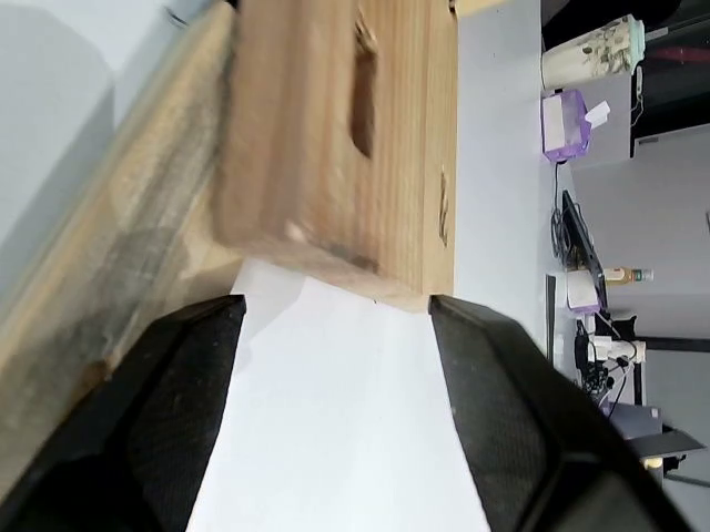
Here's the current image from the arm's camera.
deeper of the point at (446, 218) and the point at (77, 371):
point at (446, 218)
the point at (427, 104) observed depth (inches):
6.4
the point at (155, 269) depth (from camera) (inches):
3.3
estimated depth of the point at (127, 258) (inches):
3.1
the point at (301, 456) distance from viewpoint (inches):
5.2
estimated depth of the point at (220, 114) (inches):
3.7
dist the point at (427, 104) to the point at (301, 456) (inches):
6.6
